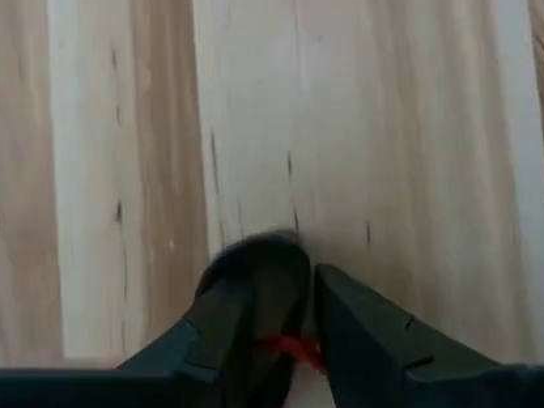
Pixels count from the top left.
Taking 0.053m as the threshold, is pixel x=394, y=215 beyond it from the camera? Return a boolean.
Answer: true
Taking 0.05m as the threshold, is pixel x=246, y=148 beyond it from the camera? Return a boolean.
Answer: true
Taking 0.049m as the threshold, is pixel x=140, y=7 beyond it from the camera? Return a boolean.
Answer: true
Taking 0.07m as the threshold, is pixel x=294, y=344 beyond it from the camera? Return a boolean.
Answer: true
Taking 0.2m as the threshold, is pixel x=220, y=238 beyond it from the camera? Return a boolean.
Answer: false
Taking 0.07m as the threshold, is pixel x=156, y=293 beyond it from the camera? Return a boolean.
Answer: true
